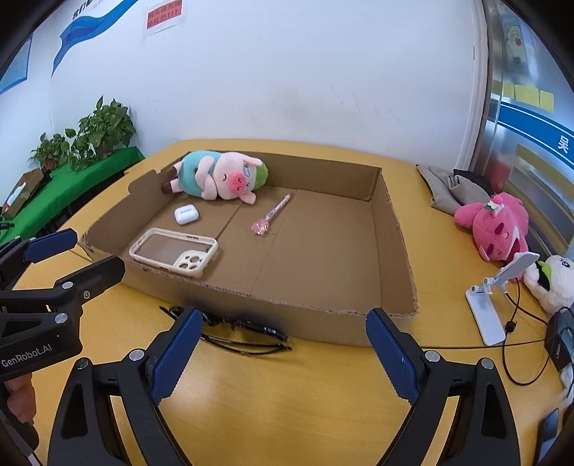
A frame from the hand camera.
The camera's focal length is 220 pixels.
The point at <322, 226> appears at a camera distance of 37.4 cm.
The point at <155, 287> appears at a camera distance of 22.0 cm.
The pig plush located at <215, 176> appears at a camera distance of 38.4 cm.
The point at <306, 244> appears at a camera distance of 33.7 cm.
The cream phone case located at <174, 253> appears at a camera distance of 31.2 cm.
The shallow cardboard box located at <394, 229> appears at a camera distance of 26.6 cm.
